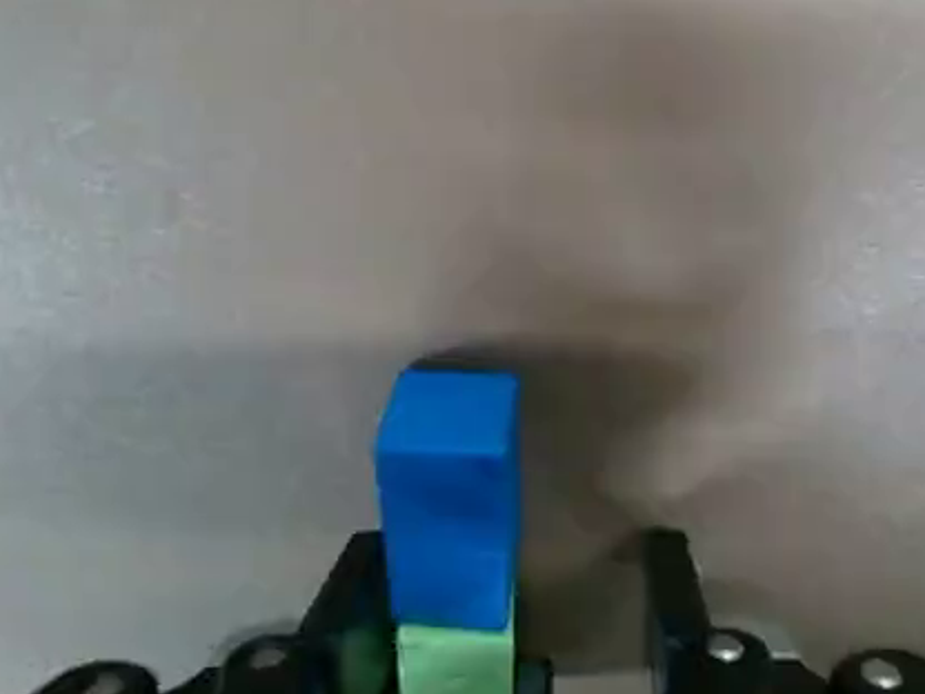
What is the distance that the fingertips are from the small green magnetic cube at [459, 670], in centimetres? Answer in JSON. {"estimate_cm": 3.0}
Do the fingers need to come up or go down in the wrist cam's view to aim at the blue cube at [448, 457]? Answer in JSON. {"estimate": "up"}
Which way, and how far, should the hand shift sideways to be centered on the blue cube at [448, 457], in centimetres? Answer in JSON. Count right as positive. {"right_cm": -0.8}
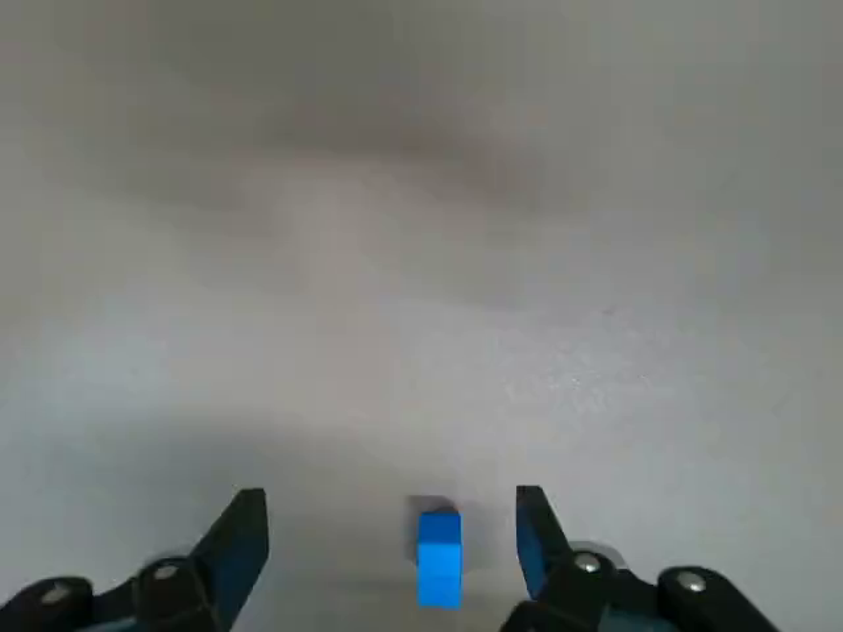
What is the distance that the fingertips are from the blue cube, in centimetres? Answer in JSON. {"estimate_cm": 8.4}
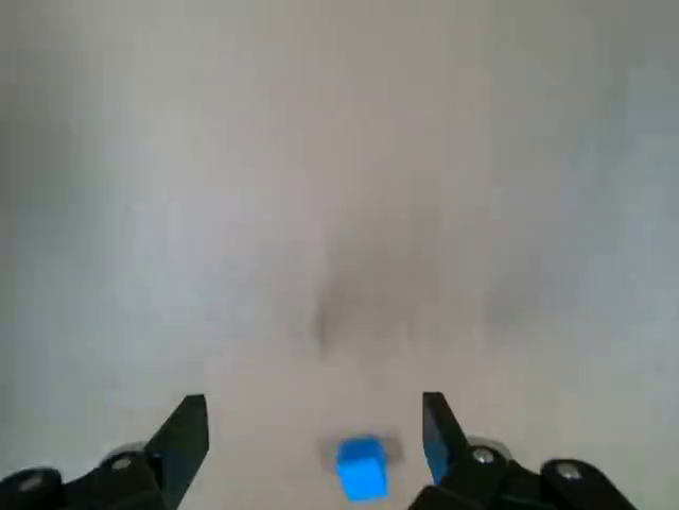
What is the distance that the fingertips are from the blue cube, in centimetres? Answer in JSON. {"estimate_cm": 7.6}
